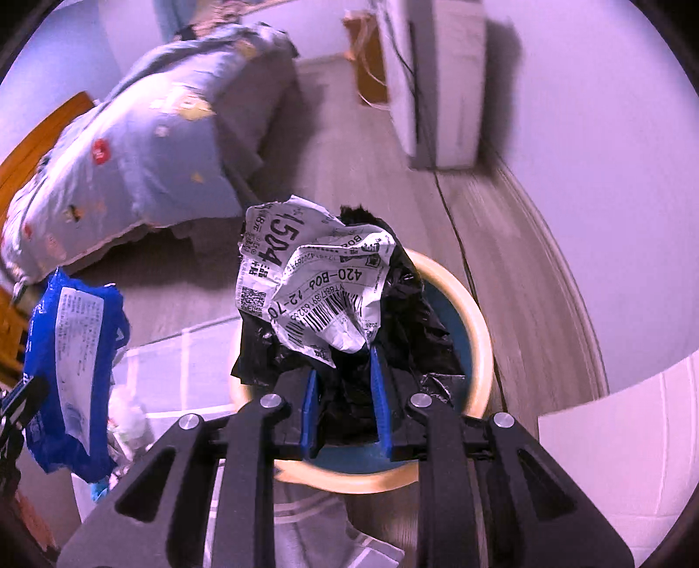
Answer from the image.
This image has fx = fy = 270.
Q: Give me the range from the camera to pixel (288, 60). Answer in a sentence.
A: The depth at pixel (288, 60) is 129.2 centimetres.
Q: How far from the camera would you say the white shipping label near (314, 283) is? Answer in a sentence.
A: The estimated depth of the white shipping label near (314, 283) from the camera is 9.9 centimetres.
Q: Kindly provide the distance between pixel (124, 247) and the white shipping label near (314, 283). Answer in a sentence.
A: Between pixel (124, 247) and the white shipping label near (314, 283), the distance is 124.8 centimetres.
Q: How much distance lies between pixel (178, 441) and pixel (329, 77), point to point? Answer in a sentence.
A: The straight-line distance between pixel (178, 441) and pixel (329, 77) is 226.6 centimetres.
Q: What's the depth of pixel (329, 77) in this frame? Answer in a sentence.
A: The depth of pixel (329, 77) is 160.8 centimetres.
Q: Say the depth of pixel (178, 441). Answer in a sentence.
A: From the viewpoint of this photo, pixel (178, 441) is 5.3 centimetres away.
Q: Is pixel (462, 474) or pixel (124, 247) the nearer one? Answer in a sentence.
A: Depth-wise, of pixel (462, 474) and pixel (124, 247), the nearer is pixel (462, 474).
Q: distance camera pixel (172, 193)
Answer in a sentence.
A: Pixel (172, 193) lies at roughly 48.0 centimetres from the camera.
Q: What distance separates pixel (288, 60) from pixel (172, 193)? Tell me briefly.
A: Straight-line distance, pixel (288, 60) to pixel (172, 193): 153.9 centimetres.
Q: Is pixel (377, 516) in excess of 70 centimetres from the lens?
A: No
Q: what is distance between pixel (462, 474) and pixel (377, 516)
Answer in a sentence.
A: A string stretched from pixel (462, 474) to pixel (377, 516) would measure 46.1 centimetres.
